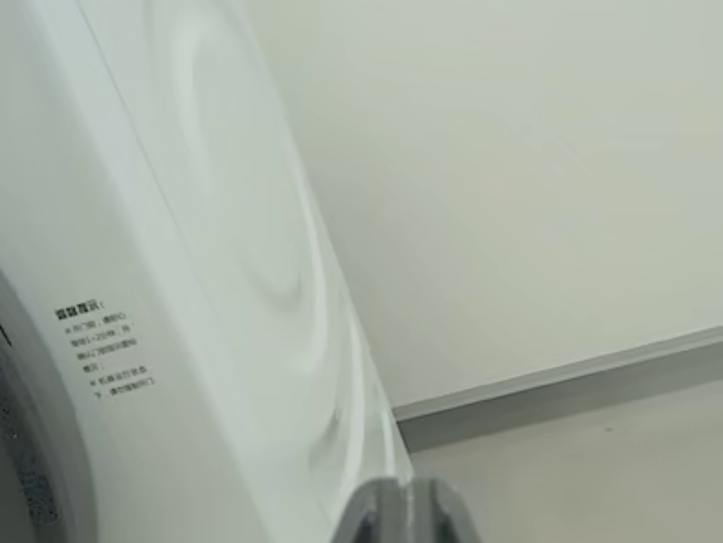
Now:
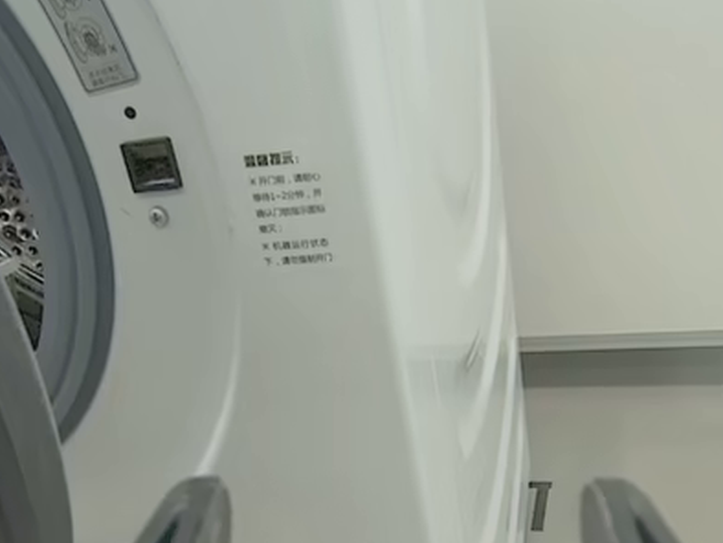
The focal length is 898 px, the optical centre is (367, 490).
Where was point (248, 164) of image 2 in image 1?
[60, 316]
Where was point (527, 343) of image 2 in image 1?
[404, 411]
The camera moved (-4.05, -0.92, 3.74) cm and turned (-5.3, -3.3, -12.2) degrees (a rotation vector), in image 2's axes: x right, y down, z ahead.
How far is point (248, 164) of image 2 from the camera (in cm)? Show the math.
In image 1: (60, 316)
Lens distortion: small
With the camera's turn undone = (60, 316) rotated by (5.3, 3.3, 12.2) degrees = (162, 176)
Parallax in x = 162 − 248 = -86 px
Pixels from centre = 162 − 367 = -205 px
Depth = (focal length × move right − pixels from centre × move ahead) / parallax = (898 × (-4.05) − (-205) × 3.74) / (-86) = (-3636.9 − (-766.7)) / (-86) = -2870.2 / (-86) = 33.4 cm
